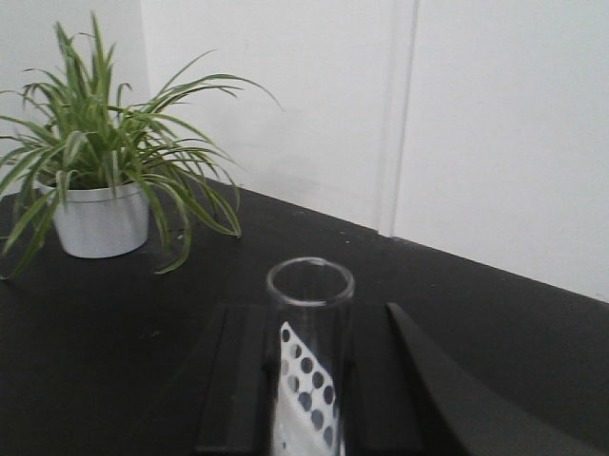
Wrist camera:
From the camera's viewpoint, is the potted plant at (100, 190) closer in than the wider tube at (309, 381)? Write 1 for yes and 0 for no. 0
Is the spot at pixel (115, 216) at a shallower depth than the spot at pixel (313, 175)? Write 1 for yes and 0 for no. 1
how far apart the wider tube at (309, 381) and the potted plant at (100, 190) 705 mm
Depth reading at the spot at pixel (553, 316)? 682 mm
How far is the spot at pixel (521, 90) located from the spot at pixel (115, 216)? 664 mm
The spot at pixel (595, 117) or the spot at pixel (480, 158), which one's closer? the spot at pixel (595, 117)
